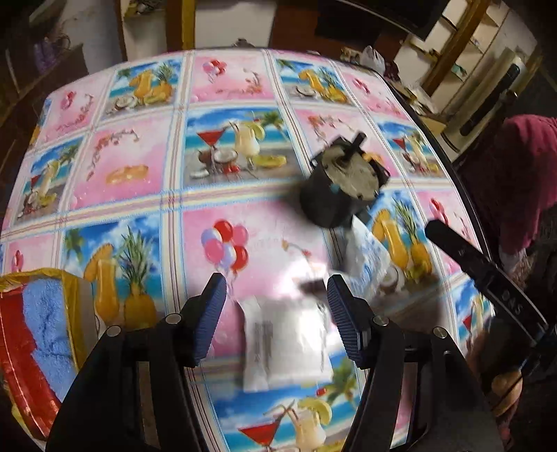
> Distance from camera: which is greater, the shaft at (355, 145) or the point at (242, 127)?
the point at (242, 127)
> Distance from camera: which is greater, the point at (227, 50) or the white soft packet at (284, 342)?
the point at (227, 50)
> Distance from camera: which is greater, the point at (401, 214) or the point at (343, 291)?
the point at (401, 214)
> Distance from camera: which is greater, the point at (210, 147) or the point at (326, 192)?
the point at (210, 147)
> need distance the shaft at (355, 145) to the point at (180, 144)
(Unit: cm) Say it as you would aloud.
eighteen centimetres
